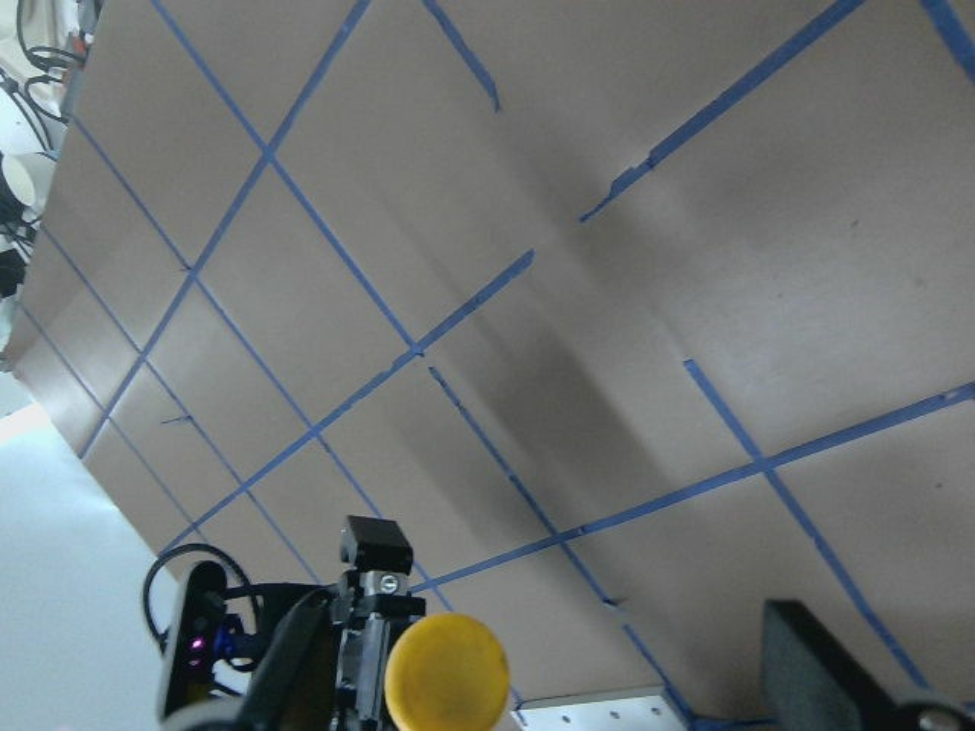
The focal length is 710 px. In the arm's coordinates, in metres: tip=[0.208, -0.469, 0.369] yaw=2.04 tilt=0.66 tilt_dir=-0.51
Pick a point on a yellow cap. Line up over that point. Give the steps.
Yellow cap: at (448, 666)
Where the gripper would land: (838, 223)
Error right in the picture ≈ -0.068 m
Error up in the picture ≈ -0.102 m
Picture right, in the arm's axes = (cos(yaw), sin(yaw)) = (cos(2.04), sin(2.04)) = (-0.452, 0.892)
Picture up, in the arm's axes = (-sin(yaw), cos(yaw)) = (-0.892, -0.452)
Move = error right × picture right + error up × picture up = -0.068 × (-0.452, 0.892) + (-0.102) × (-0.892, -0.452) = (0.122, -0.015) m
New position = tip + move = (0.208, -0.469) + (0.122, -0.015) = (0.330, -0.484) m
Distance to move = √(0.122² + (-0.015)²) = 0.123 m
Lined up before the move (within 0.02 m)? 0.123 ≥ 0.02, so no
